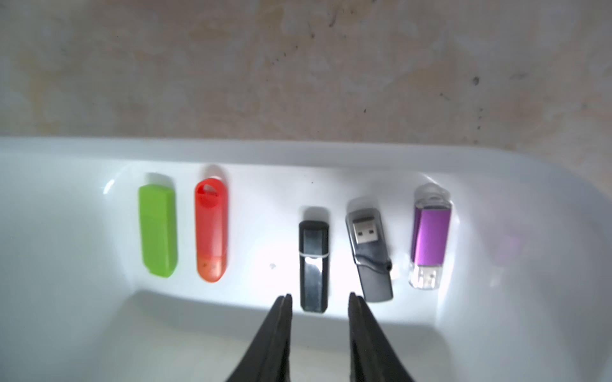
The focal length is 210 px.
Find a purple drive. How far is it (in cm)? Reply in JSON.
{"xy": [431, 238], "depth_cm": 11.7}
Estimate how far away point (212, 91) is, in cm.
12.0
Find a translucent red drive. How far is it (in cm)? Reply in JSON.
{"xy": [211, 228], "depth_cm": 13.1}
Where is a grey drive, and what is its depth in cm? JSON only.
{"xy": [371, 258], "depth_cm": 12.3}
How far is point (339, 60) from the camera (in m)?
0.108
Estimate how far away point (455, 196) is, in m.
0.116
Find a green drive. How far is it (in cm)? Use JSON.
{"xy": [158, 228], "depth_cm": 13.4}
